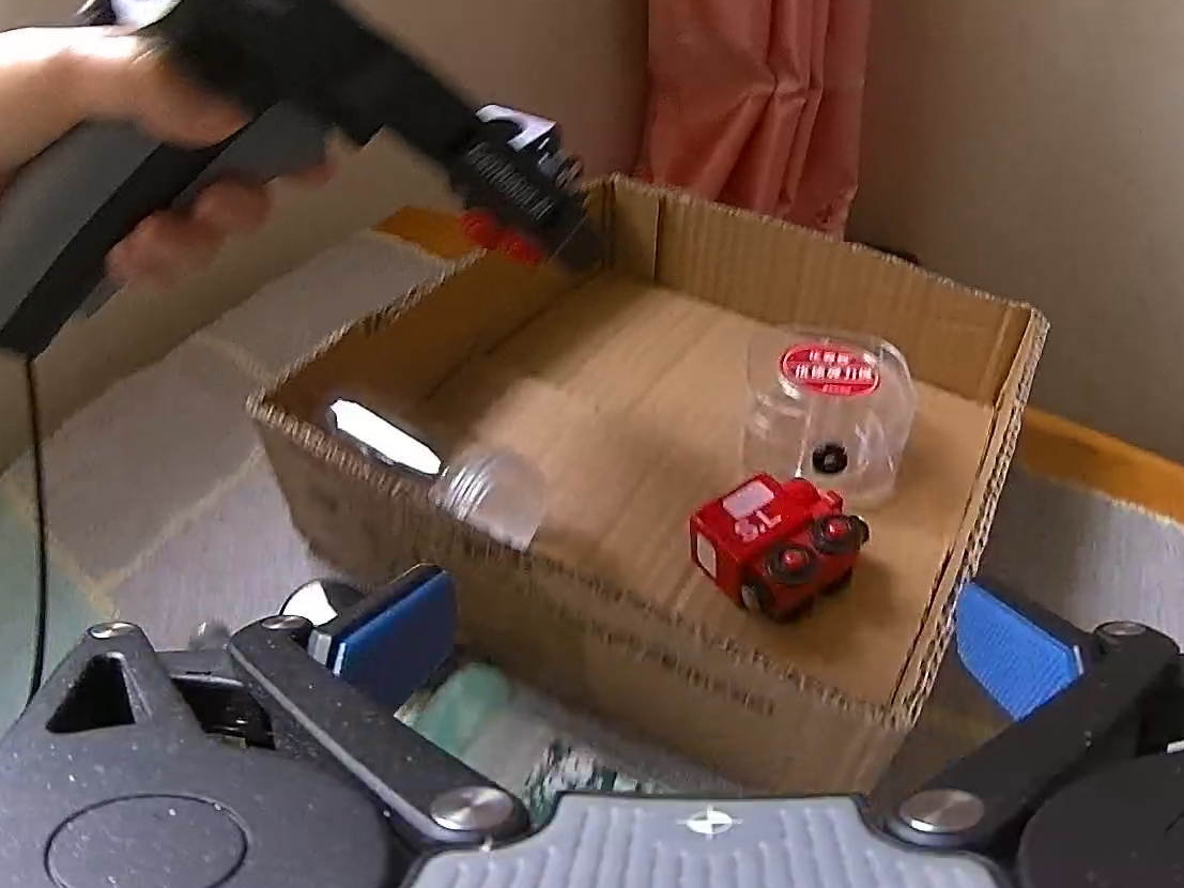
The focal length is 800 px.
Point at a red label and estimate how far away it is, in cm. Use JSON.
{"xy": [840, 371], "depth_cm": 34.2}
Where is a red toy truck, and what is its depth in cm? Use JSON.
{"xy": [774, 546], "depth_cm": 28.2}
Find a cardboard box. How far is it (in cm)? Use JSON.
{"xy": [614, 377], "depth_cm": 39.7}
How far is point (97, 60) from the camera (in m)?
0.135
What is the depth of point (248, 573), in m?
0.296
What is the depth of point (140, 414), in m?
0.356
